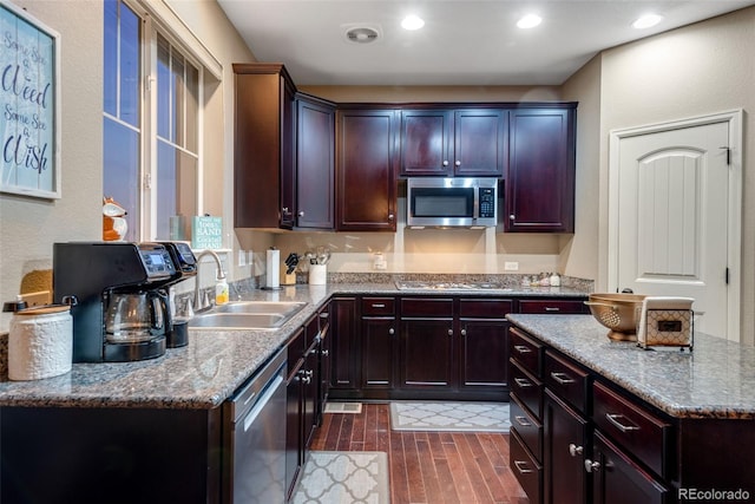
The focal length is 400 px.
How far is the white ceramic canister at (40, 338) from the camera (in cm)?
102.6
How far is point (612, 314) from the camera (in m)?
1.537
